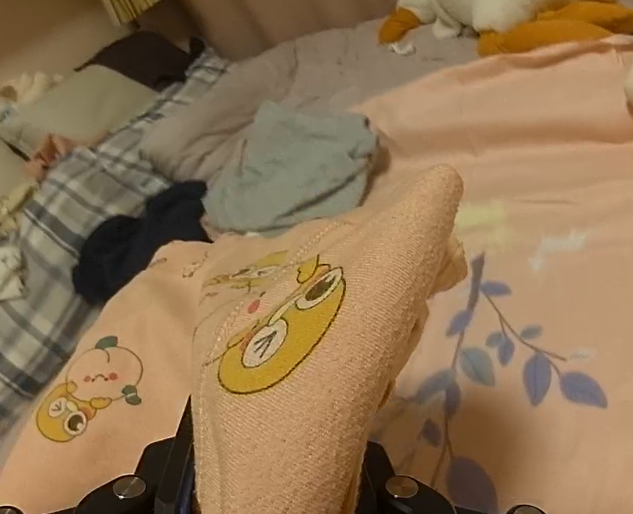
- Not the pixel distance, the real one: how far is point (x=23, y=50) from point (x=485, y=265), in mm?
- about 1553 millimetres
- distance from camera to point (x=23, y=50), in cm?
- about 111.8 centimetres
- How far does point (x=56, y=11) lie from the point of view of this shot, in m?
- about 1.205 metres
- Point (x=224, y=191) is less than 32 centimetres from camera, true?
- no
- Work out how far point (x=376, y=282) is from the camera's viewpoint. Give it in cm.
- about 9.1 centimetres
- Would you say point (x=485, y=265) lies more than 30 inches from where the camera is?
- no
